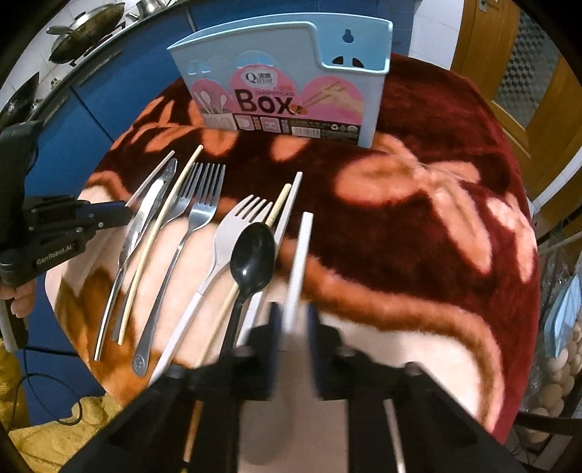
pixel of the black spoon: (253,258)
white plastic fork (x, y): (226,248)
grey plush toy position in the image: not in view
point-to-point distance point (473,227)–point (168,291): 238 millimeters
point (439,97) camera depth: 194 millimeters
